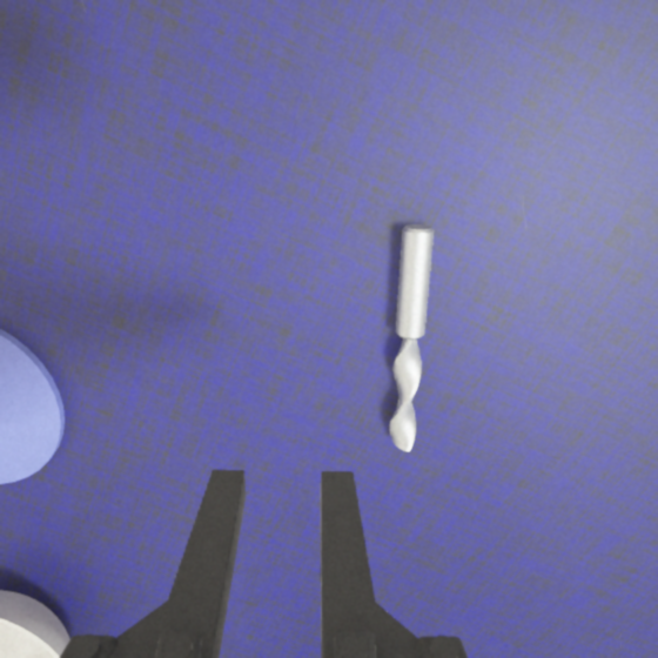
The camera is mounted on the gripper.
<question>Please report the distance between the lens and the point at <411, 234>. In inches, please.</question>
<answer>It's roughly 8.3 inches from the lens.</answer>
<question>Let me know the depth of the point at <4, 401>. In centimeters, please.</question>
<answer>It's 25.9 centimeters away.</answer>
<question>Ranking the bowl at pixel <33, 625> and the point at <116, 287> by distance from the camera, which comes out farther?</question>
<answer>The bowl at pixel <33, 625> sits farther back.</answer>
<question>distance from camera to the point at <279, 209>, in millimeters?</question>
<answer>Somewhere near 220 millimeters.</answer>
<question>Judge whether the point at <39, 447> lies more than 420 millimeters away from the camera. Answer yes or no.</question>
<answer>No.</answer>
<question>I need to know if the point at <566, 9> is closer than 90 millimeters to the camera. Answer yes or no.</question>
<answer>No.</answer>
